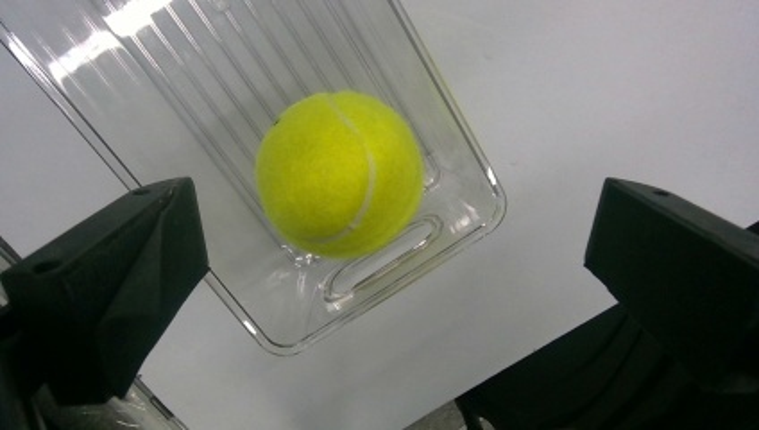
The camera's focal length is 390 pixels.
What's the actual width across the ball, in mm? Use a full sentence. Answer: The ball has a width of 60 millimeters.
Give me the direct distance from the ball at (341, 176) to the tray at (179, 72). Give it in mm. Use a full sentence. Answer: distance from the ball to the tray is roughly 106 millimeters
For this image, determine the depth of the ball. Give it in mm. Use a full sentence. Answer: Along the camera's viewing axis, the ball is 129 millimeters out.
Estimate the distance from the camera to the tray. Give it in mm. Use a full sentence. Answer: Looking through the camera, the tray is about 176 millimeters away.
